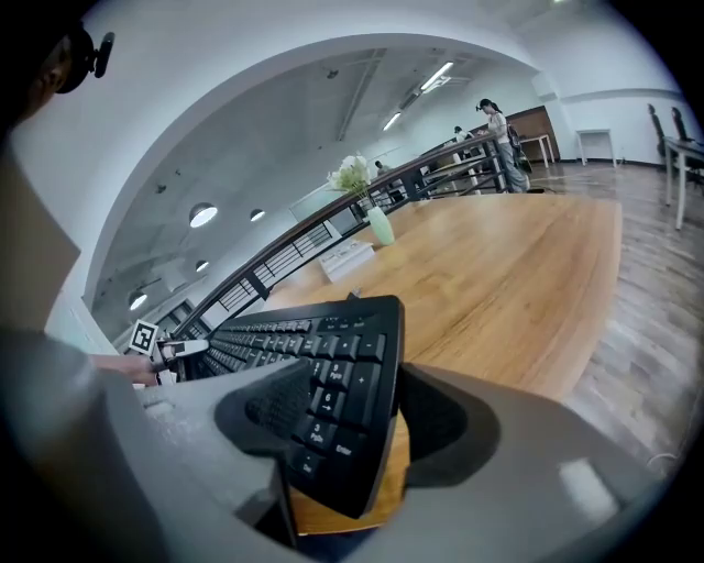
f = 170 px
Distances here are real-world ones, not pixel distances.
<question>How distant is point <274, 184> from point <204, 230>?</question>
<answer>~286.5 centimeters.</answer>
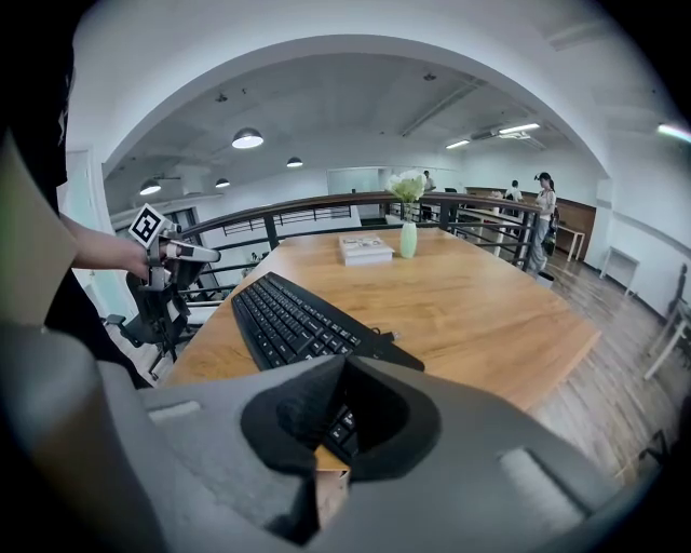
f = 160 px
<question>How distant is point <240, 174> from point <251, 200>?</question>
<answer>~103.9 centimeters.</answer>
